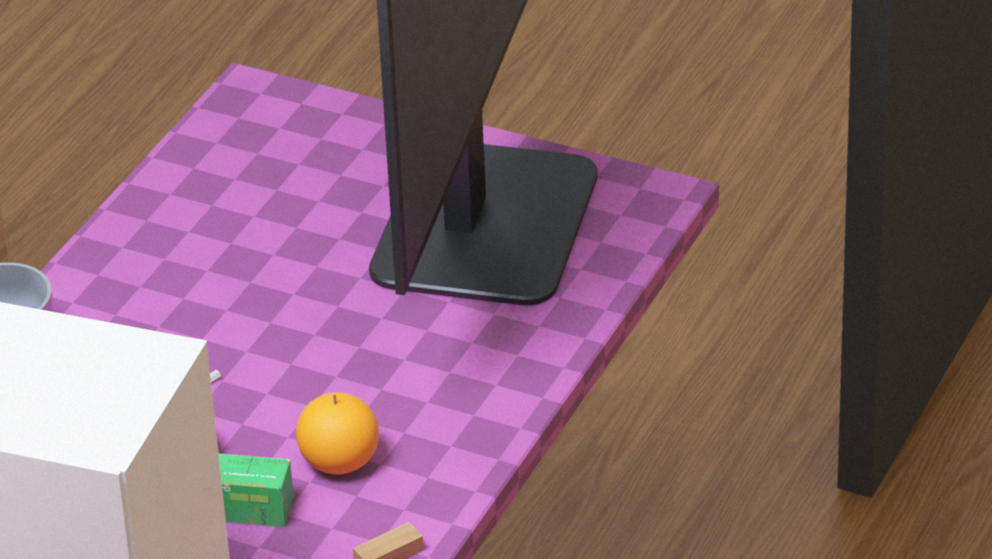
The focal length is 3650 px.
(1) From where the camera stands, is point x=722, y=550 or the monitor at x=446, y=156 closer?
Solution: the monitor at x=446, y=156
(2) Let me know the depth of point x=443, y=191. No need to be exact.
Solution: 10 feet
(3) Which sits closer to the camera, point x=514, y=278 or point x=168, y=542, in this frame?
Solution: point x=168, y=542
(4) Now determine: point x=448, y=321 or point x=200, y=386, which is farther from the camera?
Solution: point x=448, y=321
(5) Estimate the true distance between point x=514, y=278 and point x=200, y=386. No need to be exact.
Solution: 2 feet
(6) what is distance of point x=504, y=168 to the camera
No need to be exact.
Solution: 11 feet
